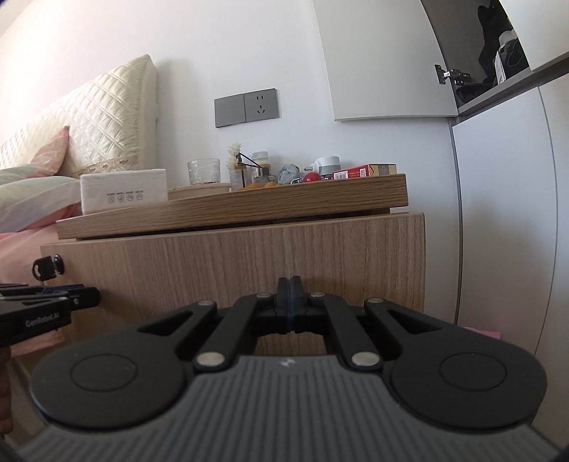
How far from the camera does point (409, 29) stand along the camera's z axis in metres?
0.55

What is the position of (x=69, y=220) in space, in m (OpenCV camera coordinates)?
(-0.268, 0.001, 0.239)

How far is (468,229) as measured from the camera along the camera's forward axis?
0.58m

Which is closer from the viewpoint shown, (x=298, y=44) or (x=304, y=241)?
(x=304, y=241)

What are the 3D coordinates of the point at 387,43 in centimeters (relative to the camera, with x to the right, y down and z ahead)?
(26.7, -48.5, 57.1)

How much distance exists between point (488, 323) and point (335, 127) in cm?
63.4

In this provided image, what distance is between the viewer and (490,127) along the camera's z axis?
0.41 meters

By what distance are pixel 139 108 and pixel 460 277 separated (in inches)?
39.83

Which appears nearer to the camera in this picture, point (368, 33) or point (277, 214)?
point (277, 214)

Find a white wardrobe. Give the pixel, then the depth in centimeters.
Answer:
(505,213), 41.5 centimeters

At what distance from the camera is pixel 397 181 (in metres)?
0.19

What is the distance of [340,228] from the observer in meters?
0.14

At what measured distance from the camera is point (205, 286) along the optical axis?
0.16 meters

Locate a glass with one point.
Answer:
[204,171]

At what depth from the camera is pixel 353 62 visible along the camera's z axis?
59.2cm

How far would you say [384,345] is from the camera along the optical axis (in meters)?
0.07

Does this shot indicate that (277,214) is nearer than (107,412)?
No

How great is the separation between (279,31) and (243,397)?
2.682ft

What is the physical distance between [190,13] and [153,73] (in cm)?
25.7
